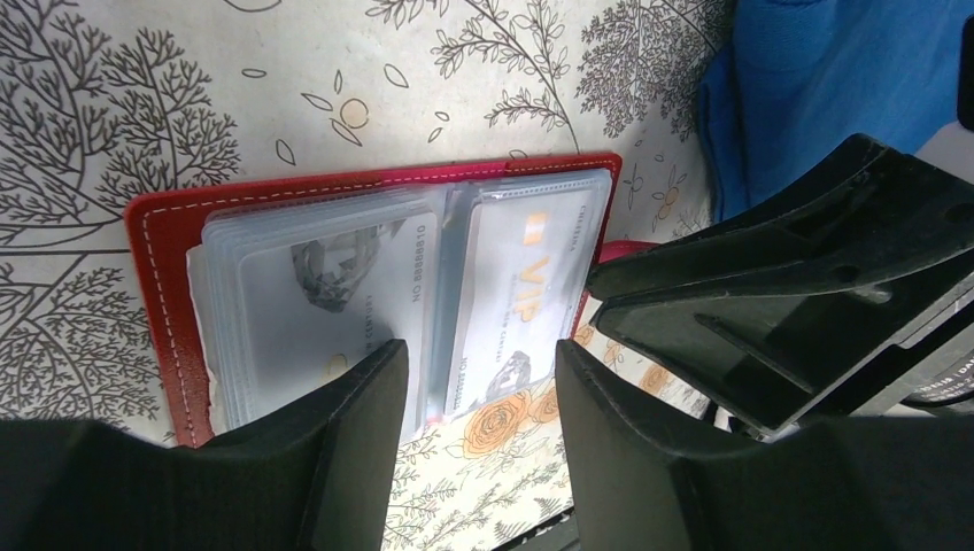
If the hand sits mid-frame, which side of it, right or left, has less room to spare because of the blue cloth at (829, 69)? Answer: right
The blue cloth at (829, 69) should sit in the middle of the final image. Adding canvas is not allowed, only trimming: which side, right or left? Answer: left
